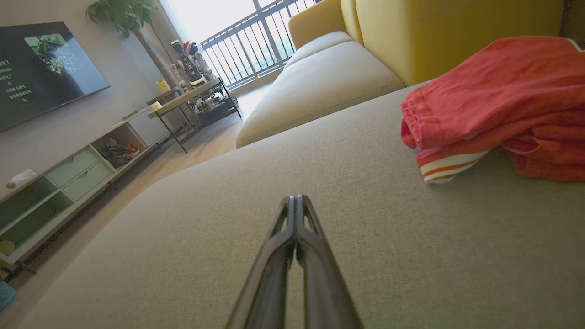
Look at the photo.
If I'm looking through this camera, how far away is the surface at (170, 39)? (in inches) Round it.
Approx. 133 in.

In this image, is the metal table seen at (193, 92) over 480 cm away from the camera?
No.

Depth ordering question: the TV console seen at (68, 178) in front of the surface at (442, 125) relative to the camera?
No.

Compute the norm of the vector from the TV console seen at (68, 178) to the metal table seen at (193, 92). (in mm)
Approx. 1231 mm.

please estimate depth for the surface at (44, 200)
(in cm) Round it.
Approx. 157 cm.

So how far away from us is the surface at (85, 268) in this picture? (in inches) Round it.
Approx. 15 in.

